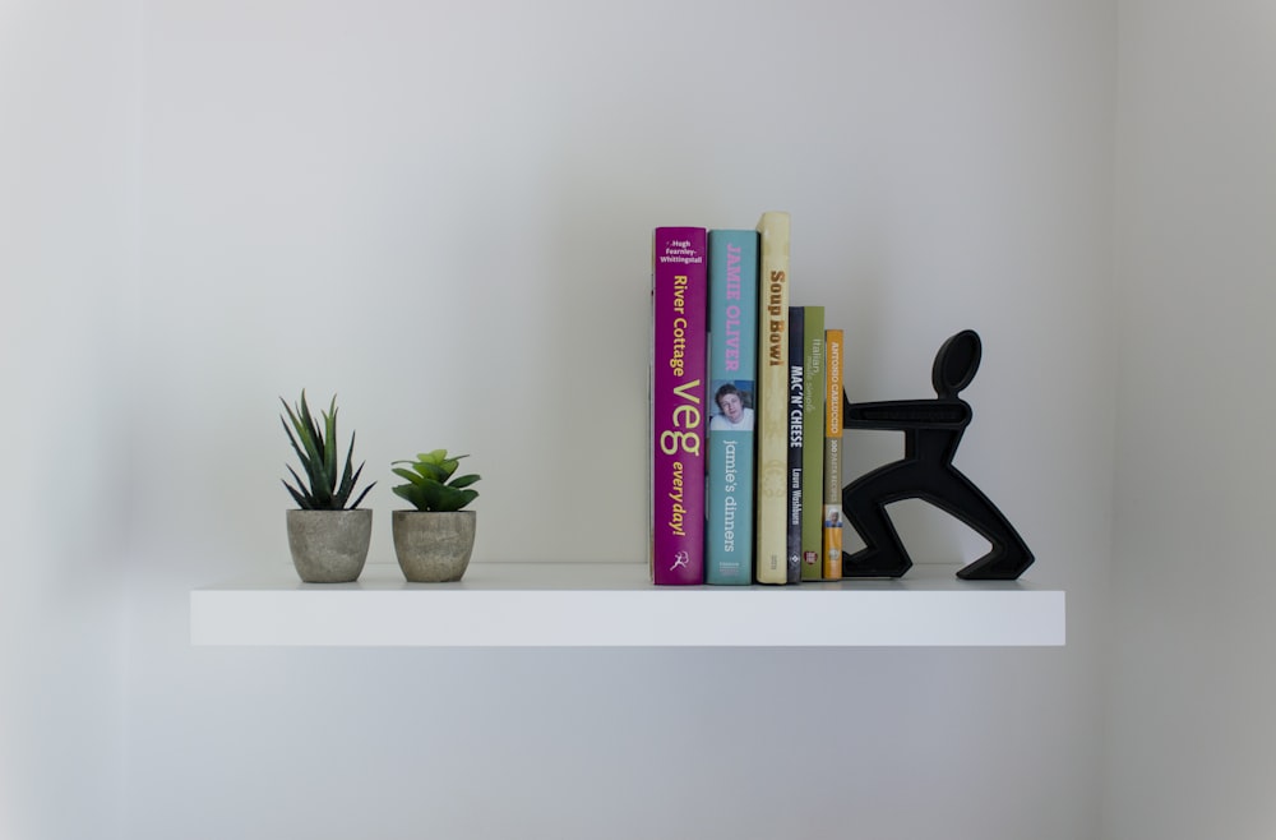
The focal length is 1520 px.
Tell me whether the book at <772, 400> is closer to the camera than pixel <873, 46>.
yes
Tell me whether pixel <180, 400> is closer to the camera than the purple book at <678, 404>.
no
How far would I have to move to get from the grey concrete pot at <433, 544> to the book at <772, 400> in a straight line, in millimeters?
259 millimeters
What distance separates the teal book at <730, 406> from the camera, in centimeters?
106.1 centimeters
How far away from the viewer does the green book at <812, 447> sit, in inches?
43.1 inches
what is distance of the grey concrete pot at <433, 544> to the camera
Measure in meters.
1.072 meters
